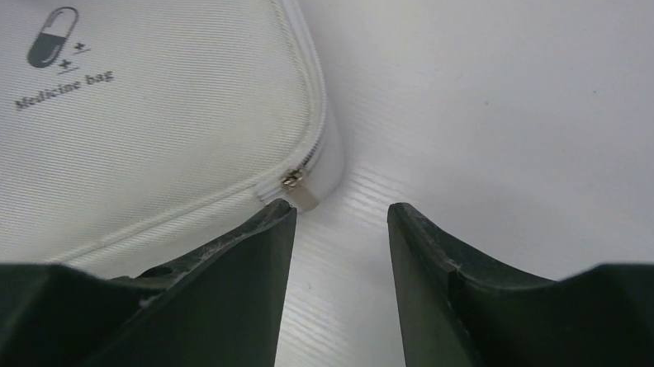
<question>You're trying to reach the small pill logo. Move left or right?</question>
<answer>Left.</answer>
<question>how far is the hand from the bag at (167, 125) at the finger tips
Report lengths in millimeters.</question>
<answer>97 millimetres.</answer>
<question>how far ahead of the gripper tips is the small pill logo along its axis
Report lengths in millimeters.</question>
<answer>100 millimetres.</answer>
